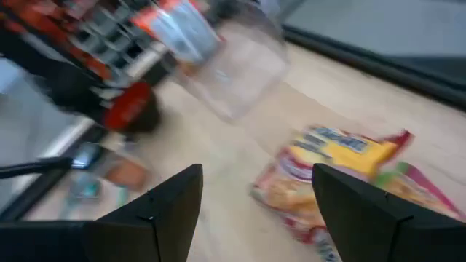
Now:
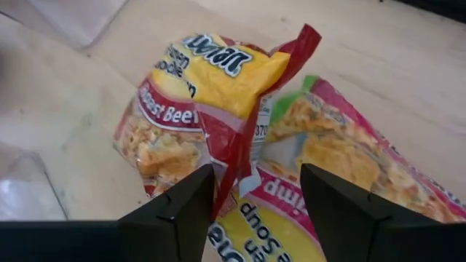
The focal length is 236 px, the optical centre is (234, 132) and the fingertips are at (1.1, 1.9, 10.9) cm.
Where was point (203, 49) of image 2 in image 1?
[334, 138]
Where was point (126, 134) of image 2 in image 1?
[271, 184]
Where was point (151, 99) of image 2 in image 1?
[292, 164]
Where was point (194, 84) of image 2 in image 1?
[332, 156]
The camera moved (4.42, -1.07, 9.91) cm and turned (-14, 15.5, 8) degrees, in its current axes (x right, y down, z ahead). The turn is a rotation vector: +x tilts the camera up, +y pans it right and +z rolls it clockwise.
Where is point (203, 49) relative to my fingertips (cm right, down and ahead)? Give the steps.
Match in image 1: (334, 138)
Lens distortion: small
Corrected for the turn = (334, 138) rotated by (14, -15.5, -8) degrees = (263, 72)
Parallax in x = 263 − 203 = 60 px
Pixels from centre = 263 − 234 = 29 px
Depth = (focal length × move right − pixels from centre × move ahead) / parallax = (236 × 4.42 − 29 × 9.91) / 60 = (1043.12 − 287.39) / 60 = 755.73 / 60 = 12.6 cm
Right of the camera = (x − centre x) × depth / focal length = (203 − 234) × 12.6 / 236 = -1.7 cm
Down from the camera = (y − centre y) × depth / focal length = (49 − 132) × 12.6 / 236 = -4.4 cm
From the fingertips = (right, down, depth) − fingertips = (-1.7, -4.4, 12.6) − (1.1, 1.9, 10.9) = (-2.8, -6.3, 1.7) cm
Between the fingers? no
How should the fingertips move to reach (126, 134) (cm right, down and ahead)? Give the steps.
Match in image 1: (271, 184)
Lens distortion: small
Corrected for the turn = (271, 184) rotated by (14, -15.5, -8) degrees = (209, 124)
Parallax in x = 209 − 126 = 83 px
Pixels from centre = 209 − 234 = -25 px
Depth = (focal length × move right − pixels from centre × move ahead) / parallax = (236 × 4.42 − (-25) × 9.91) / 83 = (1043.12 − (-247.75)) / 83 = 1290.87 / 83 = 15.6 cm
Right of the camera = (x − centre x) × depth / focal length = (126 − 234) × 15.6 / 236 = -7.1 cm
Down from the camera = (y − centre y) × depth / focal length = (134 − 132) × 15.6 / 236 = 0.1 cm
From the fingertips = (right, down, depth) − fingertips = (-7.1, 0.1, 15.6) − (1.1, 1.9, 10.9) = (-8.2, -1.8, 4.7) cm
Between the fingers? no
